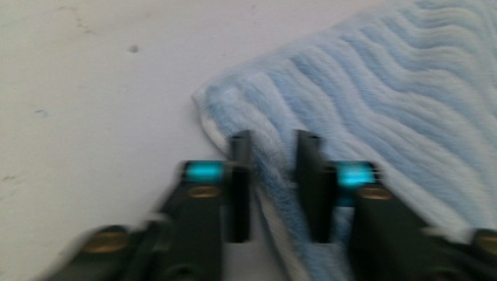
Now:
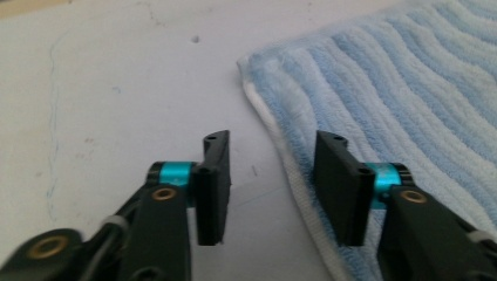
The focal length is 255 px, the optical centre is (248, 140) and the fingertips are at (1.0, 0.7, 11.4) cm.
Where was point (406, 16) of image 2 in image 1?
[360, 33]
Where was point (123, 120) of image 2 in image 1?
[53, 148]
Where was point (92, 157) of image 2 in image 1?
[14, 198]
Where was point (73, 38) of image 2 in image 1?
out of view
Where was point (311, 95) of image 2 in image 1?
[280, 129]
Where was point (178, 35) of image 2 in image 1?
[113, 45]
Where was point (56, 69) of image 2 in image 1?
out of view
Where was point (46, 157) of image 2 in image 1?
out of view
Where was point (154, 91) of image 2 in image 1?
[89, 112]
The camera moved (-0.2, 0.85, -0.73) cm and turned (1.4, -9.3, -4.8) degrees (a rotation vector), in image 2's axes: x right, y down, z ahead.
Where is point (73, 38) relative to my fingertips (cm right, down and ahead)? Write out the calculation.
Match in image 1: out of view, so can't triangulate
Depth ≈ 18.0 cm
Right of the camera ≈ -12.5 cm
Down from the camera ≈ -7.3 cm
From the fingertips = (right, down, depth) − fingertips = (-12.5, -7.3, 18.0) − (1.0, 0.7, 11.4) = (-13.5, -8.0, 6.6) cm
Between the fingers? no
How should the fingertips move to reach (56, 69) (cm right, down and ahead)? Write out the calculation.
Match in image 1: out of view, so can't triangulate
Depth ≈ 16.4 cm
Right of the camera ≈ -12.5 cm
Down from the camera ≈ -4.6 cm
From the fingertips = (right, down, depth) − fingertips = (-12.5, -4.6, 16.4) − (1.0, 0.7, 11.4) = (-13.5, -5.3, 5.0) cm
Between the fingers? no
